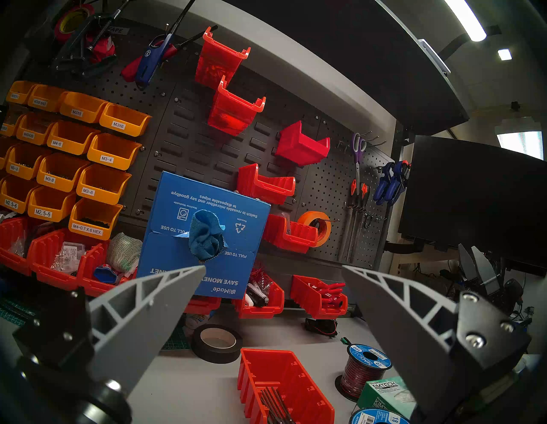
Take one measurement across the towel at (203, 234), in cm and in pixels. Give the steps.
Physical size ≈ 5.5 cm
Edges: (188, 237), (222, 232)
Apparent size = √((222 - 188)² + (237 - 232)²) = 34 px
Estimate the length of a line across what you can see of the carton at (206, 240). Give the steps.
Physical size ≈ 18.2 cm
Edges: (147, 223), (256, 255)
Apparent size = √((256 - 147)² + (255 - 223)²) = 114 px
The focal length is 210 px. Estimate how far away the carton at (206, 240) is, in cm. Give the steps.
Depth = focal length · physical size / apparent size = 210 · 18.2 / 114 = 33.5 cm
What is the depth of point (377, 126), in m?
1.008
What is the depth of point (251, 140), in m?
0.602
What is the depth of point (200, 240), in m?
0.306
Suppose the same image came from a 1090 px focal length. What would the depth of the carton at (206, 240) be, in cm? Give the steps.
Depth = focal length · physical size / apparent size = 1090 · 18.2 / 114 = 174.0 cm
